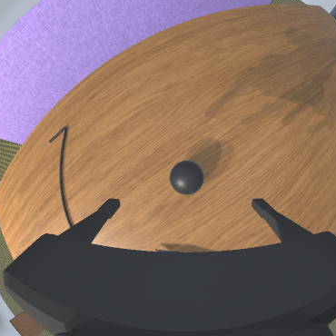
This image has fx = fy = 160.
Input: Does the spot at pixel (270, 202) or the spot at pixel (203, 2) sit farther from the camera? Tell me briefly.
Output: The spot at pixel (203, 2) is further.
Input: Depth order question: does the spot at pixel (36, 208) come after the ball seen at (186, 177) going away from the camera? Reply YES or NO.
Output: YES
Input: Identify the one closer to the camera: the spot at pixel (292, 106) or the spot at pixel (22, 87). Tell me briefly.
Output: Going with the spot at pixel (292, 106).
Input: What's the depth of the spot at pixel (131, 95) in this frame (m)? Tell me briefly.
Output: I'd say 0.24 m.
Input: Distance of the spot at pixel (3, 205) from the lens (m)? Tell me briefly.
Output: 0.27 m or so.
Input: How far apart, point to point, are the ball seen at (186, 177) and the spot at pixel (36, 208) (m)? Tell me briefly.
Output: It comes to 0.31 m.
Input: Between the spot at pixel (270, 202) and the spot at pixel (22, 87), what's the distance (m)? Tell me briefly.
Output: approx 0.76 m
